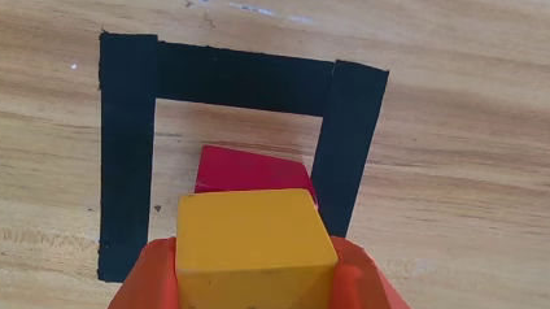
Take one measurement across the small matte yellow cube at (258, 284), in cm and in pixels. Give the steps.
Physical size ≈ 3.8 cm
Edge pixels: (178, 288), (330, 282)
Apparent size = √((330 - 178)² + (288 - 282)²) = 152 px
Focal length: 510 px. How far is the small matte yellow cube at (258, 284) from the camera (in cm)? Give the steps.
Distance = focal length · physical size / apparent size = 510 · 3.8 / 152 = 12.8 cm
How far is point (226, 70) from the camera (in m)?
0.18
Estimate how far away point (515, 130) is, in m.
0.19
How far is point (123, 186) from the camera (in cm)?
20.2
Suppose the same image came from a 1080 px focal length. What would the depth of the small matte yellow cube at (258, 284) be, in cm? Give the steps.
Distance = focal length · physical size / apparent size = 1080 · 3.8 / 152 = 27.0 cm
